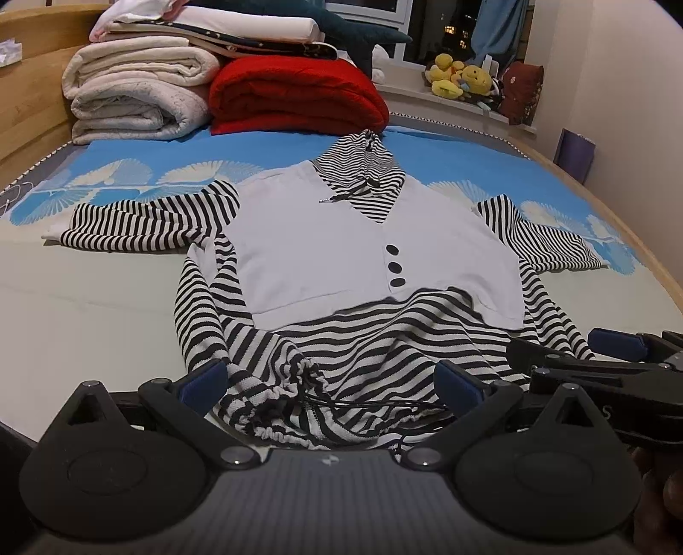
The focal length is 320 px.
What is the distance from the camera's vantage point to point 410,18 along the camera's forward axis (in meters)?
1.613

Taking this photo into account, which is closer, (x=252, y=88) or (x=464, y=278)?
(x=464, y=278)

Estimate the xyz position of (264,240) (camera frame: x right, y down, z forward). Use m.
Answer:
(-0.103, -0.072, 0.462)

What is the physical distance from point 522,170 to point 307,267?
3.511 ft

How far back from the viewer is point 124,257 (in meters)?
0.416

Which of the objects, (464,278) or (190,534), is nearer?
(190,534)

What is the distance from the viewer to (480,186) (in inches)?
31.10

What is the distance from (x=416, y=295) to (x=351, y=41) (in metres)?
1.017

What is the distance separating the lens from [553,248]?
591mm

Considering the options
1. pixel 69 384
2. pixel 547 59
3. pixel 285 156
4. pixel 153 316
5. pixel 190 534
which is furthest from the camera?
pixel 547 59

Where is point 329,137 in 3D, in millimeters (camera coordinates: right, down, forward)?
(-15, -477, 927)

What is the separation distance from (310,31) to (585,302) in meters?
1.053

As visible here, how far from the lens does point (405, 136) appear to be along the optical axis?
3.452 ft

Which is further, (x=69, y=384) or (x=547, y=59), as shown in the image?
(x=547, y=59)

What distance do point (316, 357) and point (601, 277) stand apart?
2.241ft

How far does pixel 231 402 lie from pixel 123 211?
1.357 feet

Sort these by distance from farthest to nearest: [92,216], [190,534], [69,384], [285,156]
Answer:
1. [285,156]
2. [92,216]
3. [69,384]
4. [190,534]

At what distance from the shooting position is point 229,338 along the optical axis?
30.2cm

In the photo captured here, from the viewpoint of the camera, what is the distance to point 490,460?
0.055m

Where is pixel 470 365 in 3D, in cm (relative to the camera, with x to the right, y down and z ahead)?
(15.5, 8.7, 33.4)

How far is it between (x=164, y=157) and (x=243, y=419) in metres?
0.776

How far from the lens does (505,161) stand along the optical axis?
1068 millimetres

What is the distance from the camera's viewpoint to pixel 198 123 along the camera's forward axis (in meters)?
0.870
